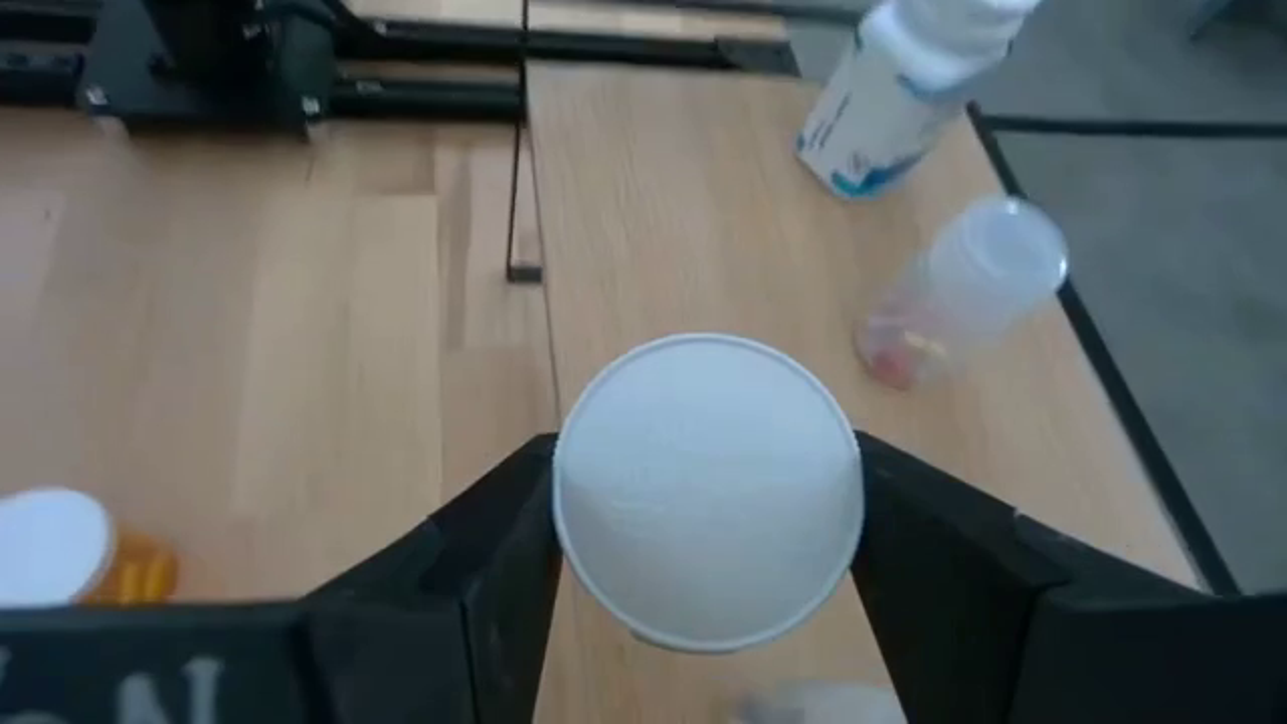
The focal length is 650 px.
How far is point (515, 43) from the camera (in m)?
0.443
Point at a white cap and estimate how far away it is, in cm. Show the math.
Position in the image: (708, 465)
Opposite edges: (708, 334), (708, 650)
Size in pixels = 650 - 334 = 316 px
Actual size ≈ 4.4 cm
Depth = focal length × actual size / size in pixels = 650 × 4.4 / 316 = 9.1 cm
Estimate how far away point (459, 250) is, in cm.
39.4
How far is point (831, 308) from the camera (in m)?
0.237
